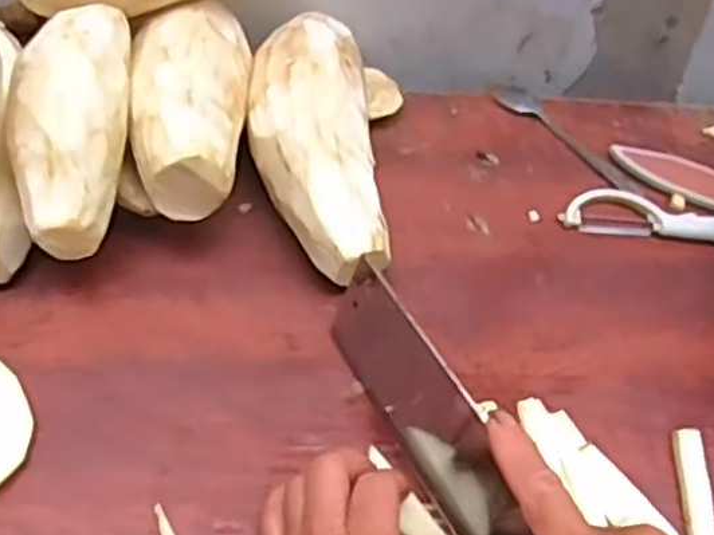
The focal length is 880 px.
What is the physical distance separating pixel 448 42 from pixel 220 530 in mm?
392

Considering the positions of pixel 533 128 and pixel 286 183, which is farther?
pixel 533 128

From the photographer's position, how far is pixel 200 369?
0.482 meters

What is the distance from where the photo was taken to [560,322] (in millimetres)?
542

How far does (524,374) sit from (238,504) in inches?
7.28

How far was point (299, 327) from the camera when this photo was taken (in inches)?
20.06

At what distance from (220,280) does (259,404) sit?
0.085m

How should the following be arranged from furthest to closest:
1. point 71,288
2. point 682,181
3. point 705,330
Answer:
point 682,181 > point 705,330 > point 71,288

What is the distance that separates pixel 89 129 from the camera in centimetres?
46.0

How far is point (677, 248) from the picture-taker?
0.593m

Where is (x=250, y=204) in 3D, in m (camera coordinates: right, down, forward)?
(-0.069, -0.039, 0.561)

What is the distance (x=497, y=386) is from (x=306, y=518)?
16.0 centimetres

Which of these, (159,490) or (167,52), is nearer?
(159,490)

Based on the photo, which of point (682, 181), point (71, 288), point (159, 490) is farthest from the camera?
point (682, 181)

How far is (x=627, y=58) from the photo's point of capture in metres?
0.697

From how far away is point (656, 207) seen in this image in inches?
23.95

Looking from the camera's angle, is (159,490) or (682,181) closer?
(159,490)

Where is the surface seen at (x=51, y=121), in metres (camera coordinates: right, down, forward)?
(-0.157, -0.074, 0.451)

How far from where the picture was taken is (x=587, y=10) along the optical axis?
0.661m

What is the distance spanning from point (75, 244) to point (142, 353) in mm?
69

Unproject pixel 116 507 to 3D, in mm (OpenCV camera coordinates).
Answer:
(-122, 122, 428)

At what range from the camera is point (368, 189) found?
518 mm

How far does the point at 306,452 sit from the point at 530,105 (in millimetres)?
321
